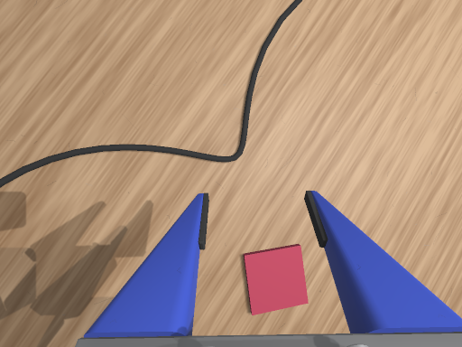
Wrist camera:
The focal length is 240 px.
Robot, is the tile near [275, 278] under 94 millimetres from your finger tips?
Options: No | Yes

No

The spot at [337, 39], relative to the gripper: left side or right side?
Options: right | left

right

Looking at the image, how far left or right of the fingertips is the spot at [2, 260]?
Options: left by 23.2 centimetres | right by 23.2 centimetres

left by 23.2 centimetres

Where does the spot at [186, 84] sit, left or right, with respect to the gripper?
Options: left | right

left

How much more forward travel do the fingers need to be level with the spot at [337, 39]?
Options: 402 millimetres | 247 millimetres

247 millimetres

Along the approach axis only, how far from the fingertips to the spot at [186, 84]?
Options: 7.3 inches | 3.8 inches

7.3 inches

